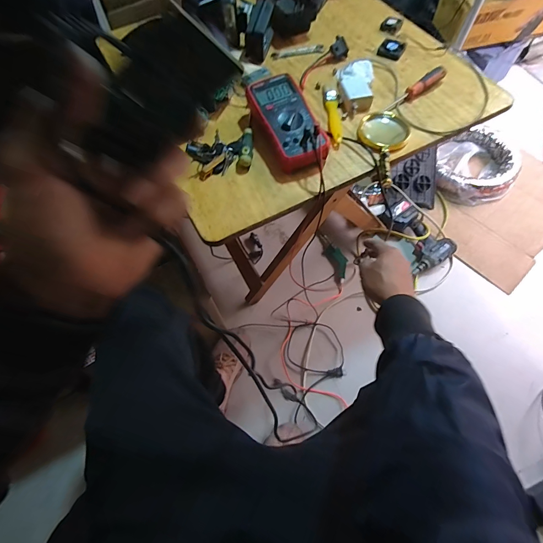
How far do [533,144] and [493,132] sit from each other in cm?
17.8

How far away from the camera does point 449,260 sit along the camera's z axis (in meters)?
1.07

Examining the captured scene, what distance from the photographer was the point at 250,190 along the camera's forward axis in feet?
1.78

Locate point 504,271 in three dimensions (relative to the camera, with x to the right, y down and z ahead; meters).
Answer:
(0.753, -0.001, 1.046)

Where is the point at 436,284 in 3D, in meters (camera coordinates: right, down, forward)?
(0.542, 0.043, 1.063)

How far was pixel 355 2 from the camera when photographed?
79.2 centimetres

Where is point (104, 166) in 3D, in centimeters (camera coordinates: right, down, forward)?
(-11.0, -6.9, 21.3)

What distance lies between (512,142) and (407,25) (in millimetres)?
763

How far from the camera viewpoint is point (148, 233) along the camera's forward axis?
0.704 ft

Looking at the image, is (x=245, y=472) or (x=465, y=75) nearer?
(x=245, y=472)

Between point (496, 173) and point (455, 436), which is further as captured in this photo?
point (496, 173)

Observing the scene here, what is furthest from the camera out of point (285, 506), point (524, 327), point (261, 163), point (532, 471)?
point (524, 327)

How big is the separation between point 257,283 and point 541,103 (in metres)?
1.48

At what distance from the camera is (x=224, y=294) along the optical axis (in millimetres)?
1034

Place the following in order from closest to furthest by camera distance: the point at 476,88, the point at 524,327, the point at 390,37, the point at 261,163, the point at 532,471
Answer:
the point at 261,163 → the point at 476,88 → the point at 390,37 → the point at 532,471 → the point at 524,327

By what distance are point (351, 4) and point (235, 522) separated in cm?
106.6

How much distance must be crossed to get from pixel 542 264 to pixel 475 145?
0.51 m

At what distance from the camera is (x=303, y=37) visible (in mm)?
727

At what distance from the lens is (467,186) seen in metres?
1.13

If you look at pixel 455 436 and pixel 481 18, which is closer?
pixel 455 436

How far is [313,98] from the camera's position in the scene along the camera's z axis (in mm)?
632

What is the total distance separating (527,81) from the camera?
1452mm

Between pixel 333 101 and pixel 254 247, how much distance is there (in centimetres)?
59.1
